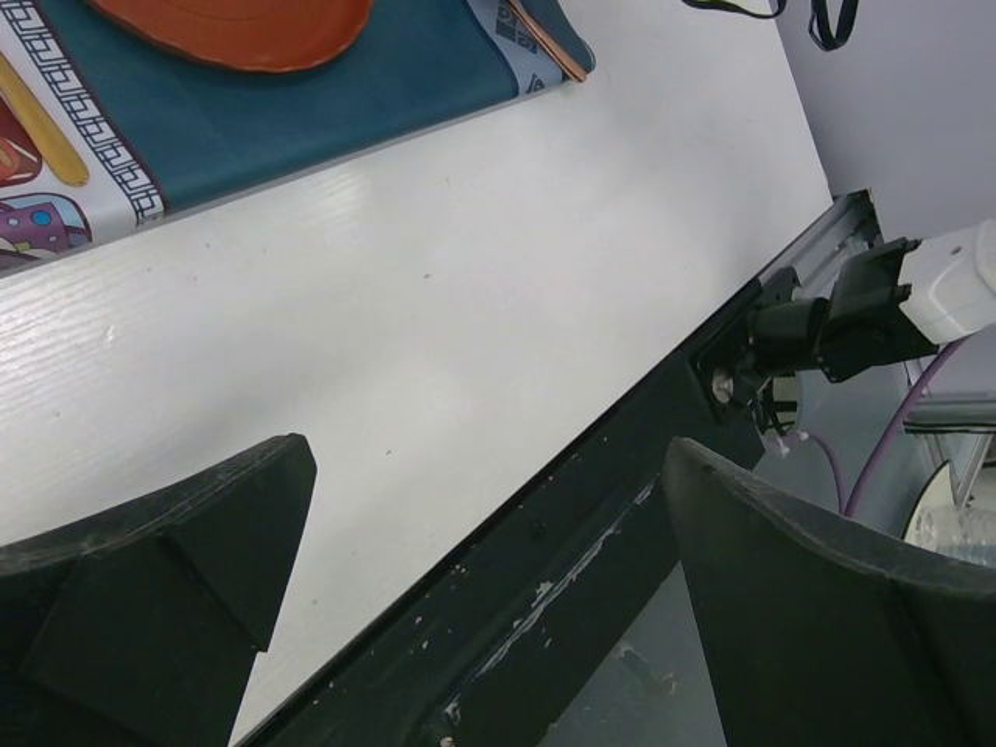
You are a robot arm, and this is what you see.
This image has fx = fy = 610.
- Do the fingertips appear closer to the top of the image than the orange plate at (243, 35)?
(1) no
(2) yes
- (1)
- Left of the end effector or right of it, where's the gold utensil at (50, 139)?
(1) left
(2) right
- (1)
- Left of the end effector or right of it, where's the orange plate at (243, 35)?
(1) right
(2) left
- (2)
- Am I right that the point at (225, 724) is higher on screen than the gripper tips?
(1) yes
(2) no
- (2)
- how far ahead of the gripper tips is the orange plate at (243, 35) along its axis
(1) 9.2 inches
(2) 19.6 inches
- (1)
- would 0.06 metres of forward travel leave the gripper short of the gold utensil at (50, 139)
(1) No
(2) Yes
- (2)
